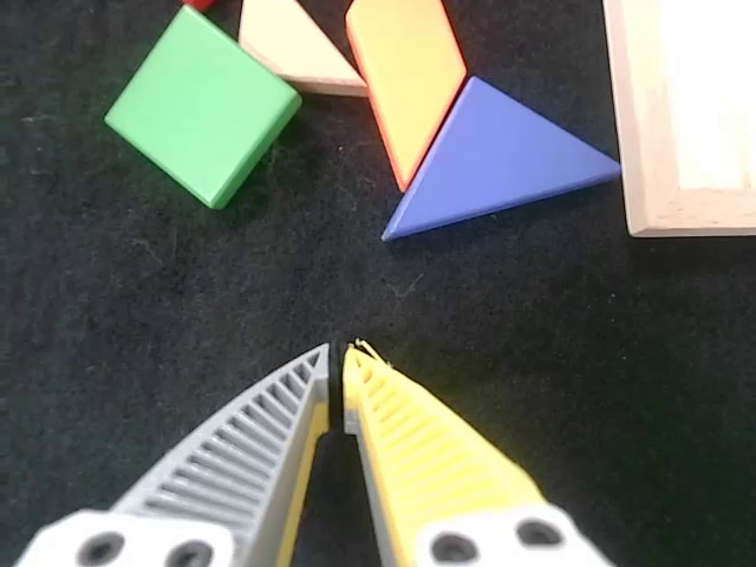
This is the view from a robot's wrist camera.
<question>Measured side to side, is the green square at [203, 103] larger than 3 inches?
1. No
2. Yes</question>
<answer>1</answer>
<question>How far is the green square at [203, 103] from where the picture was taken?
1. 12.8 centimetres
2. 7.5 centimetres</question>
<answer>1</answer>
